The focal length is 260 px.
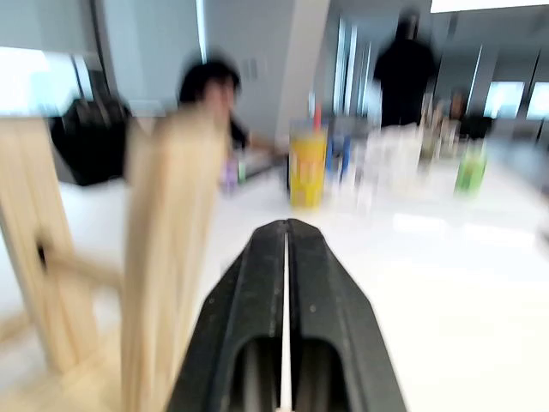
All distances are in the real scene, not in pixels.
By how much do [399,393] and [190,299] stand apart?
123 millimetres

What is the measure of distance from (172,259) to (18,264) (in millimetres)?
148

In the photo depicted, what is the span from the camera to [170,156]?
100mm

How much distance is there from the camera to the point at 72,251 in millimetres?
188

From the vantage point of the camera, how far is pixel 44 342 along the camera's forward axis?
199 mm

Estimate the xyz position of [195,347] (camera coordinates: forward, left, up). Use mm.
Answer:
(55, 18, -27)

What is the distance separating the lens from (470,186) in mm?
695

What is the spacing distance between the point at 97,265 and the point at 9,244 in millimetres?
77

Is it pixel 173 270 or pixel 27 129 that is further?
pixel 27 129

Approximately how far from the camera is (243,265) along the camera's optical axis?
0.070 metres

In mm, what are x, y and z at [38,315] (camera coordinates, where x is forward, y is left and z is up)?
(191, 177, -71)

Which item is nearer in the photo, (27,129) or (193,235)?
(193,235)

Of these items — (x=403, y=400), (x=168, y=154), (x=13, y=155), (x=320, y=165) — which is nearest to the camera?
(x=403, y=400)

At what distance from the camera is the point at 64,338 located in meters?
0.204

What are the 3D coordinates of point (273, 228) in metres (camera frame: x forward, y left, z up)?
(0.087, 0.002, -0.003)

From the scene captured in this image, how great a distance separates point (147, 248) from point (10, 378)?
0.870 ft

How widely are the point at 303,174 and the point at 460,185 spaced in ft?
1.522

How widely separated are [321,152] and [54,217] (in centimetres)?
45.9

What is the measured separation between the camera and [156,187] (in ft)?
0.336

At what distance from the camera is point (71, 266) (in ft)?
0.576

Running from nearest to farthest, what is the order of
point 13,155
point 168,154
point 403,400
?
point 403,400
point 168,154
point 13,155

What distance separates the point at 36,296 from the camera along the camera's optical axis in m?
0.189

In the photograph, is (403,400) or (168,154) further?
(168,154)
